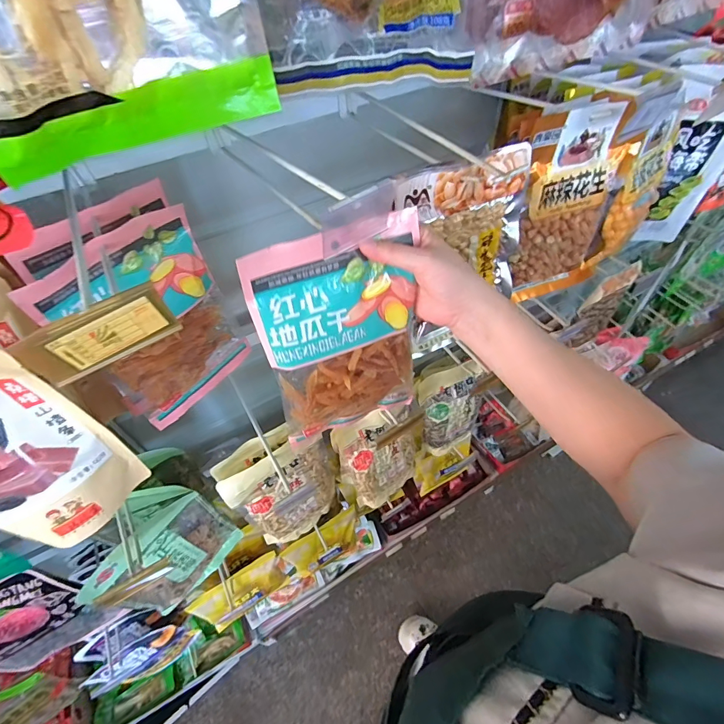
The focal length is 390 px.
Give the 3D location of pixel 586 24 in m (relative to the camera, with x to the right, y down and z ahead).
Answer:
(0.192, -0.288, 0.336)

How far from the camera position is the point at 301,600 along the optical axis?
1182 mm

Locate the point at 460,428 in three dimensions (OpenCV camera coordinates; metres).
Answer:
(0.197, 0.132, 0.788)

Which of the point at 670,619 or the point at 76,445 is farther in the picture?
the point at 76,445

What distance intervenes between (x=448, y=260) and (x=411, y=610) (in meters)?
1.38

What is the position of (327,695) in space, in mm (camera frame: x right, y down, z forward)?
(-106, 1006, 1188)

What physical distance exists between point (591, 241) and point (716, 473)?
393 millimetres

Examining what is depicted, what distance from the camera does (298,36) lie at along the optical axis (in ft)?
0.88

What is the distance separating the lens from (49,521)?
384 millimetres

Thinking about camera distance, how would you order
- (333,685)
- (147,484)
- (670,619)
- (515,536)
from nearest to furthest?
1. (670,619)
2. (147,484)
3. (333,685)
4. (515,536)

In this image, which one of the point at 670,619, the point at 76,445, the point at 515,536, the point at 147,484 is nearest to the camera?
the point at 670,619

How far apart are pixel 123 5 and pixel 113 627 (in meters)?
0.93

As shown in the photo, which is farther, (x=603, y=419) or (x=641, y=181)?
(x=641, y=181)

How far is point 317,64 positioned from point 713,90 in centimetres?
61.4

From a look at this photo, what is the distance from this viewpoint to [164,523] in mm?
555

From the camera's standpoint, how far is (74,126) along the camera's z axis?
0.700 ft

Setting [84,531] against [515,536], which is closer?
[84,531]

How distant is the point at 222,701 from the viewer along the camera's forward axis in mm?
1235

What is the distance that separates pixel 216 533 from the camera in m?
0.67

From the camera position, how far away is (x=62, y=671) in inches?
29.70

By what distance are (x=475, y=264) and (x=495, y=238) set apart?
3.6 centimetres

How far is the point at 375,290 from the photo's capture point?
33.8 cm

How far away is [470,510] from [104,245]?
1.51 metres
